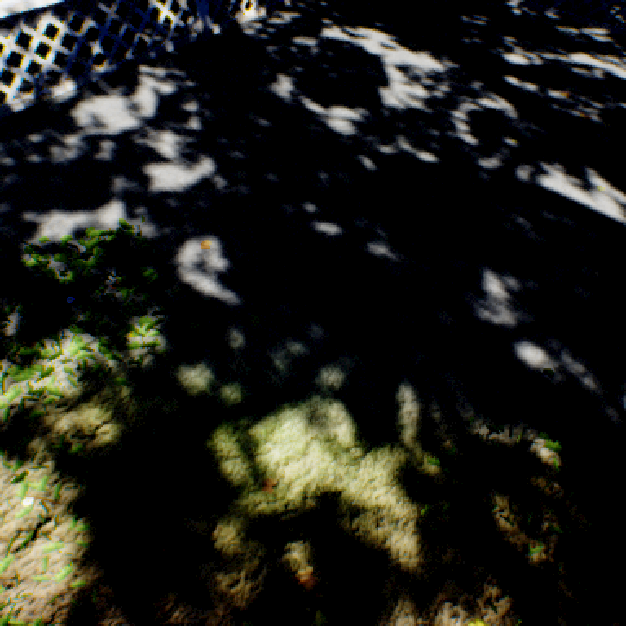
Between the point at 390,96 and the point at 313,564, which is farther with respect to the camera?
the point at 390,96

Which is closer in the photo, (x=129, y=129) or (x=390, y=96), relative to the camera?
(x=129, y=129)

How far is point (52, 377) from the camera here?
3.57m

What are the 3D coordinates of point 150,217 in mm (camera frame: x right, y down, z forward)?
(-1390, -853, 4642)

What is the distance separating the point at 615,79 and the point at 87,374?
761 centimetres

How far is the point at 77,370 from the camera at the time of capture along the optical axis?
12.0 ft

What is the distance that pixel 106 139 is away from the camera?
213 inches

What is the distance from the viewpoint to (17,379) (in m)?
3.57

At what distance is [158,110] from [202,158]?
1.11 m

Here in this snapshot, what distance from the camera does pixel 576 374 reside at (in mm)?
3650

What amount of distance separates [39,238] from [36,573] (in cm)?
254

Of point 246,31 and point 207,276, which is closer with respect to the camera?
point 207,276

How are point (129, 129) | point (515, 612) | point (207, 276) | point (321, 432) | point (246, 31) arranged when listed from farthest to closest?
point (246, 31)
point (129, 129)
point (207, 276)
point (321, 432)
point (515, 612)

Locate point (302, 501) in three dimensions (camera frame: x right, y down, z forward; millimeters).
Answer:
(-42, 1048, 3113)

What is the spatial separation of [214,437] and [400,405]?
1189 mm

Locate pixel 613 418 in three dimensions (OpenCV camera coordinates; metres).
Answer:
(2.04, 0.70, 3.43)

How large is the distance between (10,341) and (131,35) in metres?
5.23

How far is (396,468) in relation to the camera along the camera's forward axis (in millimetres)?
3216

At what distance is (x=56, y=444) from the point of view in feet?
10.9

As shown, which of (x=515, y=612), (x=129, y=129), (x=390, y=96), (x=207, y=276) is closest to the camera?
(x=515, y=612)

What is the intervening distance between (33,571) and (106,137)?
159 inches

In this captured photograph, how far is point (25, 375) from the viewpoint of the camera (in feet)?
11.8

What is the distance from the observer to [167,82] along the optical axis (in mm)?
6224
